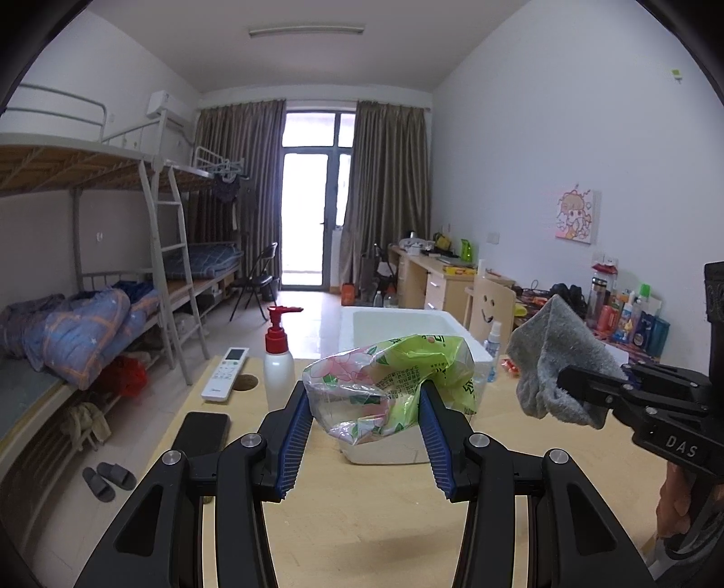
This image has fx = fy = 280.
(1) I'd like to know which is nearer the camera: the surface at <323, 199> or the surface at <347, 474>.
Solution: the surface at <347, 474>
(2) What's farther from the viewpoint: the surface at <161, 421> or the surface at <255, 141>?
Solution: the surface at <255, 141>
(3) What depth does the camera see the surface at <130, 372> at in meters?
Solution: 1.22 m
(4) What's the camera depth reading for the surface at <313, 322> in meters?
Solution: 2.81 m
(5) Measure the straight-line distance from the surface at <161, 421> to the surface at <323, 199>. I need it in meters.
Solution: 3.29 m
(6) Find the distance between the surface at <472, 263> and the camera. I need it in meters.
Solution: 2.42 m
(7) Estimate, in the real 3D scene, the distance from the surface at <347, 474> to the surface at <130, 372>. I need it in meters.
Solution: 1.67 m
